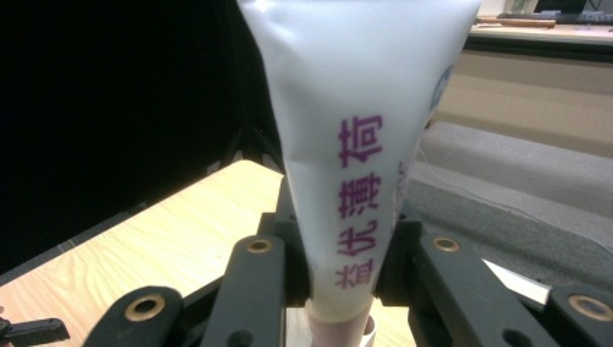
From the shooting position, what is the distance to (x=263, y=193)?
1.830 ft

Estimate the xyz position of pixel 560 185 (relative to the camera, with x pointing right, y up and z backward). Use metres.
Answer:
(1.377, -0.066, -1.689)

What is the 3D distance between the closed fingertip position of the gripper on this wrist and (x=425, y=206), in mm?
1616

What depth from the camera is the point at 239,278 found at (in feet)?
0.202

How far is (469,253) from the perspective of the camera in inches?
2.75

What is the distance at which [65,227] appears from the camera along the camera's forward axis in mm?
740

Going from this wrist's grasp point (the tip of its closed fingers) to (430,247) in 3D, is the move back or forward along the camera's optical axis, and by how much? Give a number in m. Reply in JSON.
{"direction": "back", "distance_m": 0.040}

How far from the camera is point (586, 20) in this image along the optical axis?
1.301m

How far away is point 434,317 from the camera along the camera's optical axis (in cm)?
6.8

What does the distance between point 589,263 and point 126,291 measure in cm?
162.5

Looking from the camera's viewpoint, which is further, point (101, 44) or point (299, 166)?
point (101, 44)

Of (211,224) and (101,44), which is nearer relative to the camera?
(211,224)

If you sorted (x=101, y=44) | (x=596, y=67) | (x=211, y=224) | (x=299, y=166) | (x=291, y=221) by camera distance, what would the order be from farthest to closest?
(x=596, y=67) → (x=101, y=44) → (x=211, y=224) → (x=291, y=221) → (x=299, y=166)

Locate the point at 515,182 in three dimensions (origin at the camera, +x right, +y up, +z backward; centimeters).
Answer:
(116.1, -5.2, -173.2)

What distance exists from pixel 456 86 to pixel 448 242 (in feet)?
5.388

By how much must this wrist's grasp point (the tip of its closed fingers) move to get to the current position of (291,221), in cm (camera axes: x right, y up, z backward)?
(-1.3, -0.6, 3.3)

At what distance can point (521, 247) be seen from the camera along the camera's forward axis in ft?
4.397

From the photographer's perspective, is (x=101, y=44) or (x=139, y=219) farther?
(x=101, y=44)

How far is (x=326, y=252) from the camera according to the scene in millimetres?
65

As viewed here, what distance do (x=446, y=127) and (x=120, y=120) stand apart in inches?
86.04

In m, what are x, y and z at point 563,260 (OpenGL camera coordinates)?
(1.047, -0.356, -1.271)

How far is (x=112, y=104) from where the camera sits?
749 mm

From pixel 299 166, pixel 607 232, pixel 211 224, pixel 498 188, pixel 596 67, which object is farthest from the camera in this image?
pixel 498 188

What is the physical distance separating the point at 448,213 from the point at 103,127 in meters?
1.465

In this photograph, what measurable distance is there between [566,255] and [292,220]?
1662mm

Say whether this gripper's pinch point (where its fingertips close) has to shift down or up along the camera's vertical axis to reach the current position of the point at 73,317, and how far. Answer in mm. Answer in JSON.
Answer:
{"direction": "down", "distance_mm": 162}

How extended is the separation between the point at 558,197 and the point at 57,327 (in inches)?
79.85
